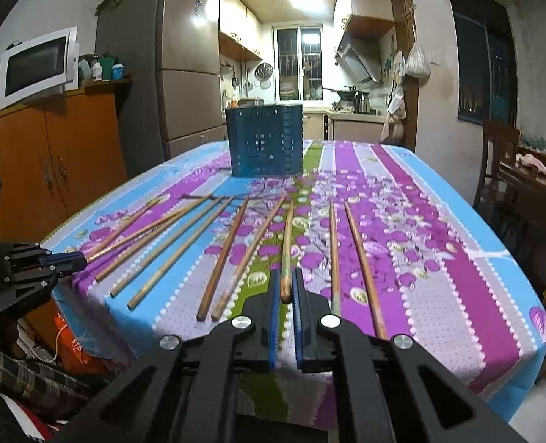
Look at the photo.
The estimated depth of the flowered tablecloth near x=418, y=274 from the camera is 189 millimeters.
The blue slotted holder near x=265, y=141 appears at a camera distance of 415 millimeters.
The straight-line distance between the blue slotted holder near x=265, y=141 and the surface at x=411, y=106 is 1411 millimeters.
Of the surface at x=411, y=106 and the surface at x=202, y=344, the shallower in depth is the surface at x=202, y=344.
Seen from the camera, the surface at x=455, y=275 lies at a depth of 177 millimeters.
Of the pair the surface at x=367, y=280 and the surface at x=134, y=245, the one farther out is the surface at x=134, y=245.
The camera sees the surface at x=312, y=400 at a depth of 133 millimeters.
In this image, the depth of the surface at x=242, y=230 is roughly 285 millimeters.
